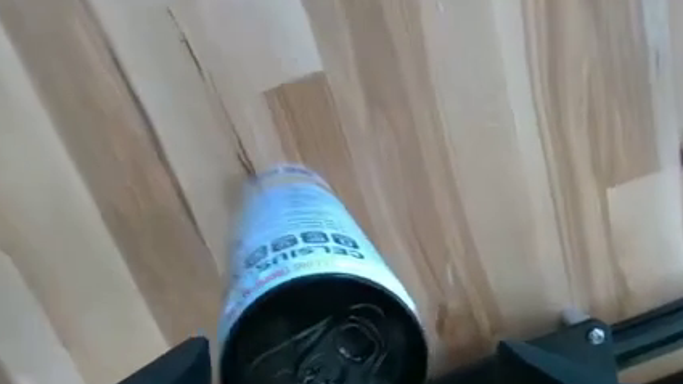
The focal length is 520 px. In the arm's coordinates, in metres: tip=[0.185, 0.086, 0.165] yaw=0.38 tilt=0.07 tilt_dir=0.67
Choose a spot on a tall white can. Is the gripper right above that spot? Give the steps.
Tall white can: pixel (315, 325)
Where the gripper would land: (351, 312)
Offset right in the picture ≈ -0.009 m
Offset up in the picture ≈ -0.004 m
Picture right, in the arm's axes = (cos(yaw), sin(yaw)) = (cos(0.38), sin(0.38)) = (0.929, 0.371)
Picture up, in the arm's axes = (-sin(yaw), cos(yaw)) = (-0.371, 0.929)
Move = offset right × picture right + offset up × picture up = -0.009 × (0.929, 0.371) + (-0.004) × (-0.371, 0.929) = (-0.007, -0.007) m
Target = tip + move = (0.185, 0.086) + (-0.007, -0.007) = (0.178, 0.079) m
Length of the move = √((-0.007)² + (-0.007)²) = 0.010 m
Lined up (within 0.02 m)? 0.010 < 0.02, so yes
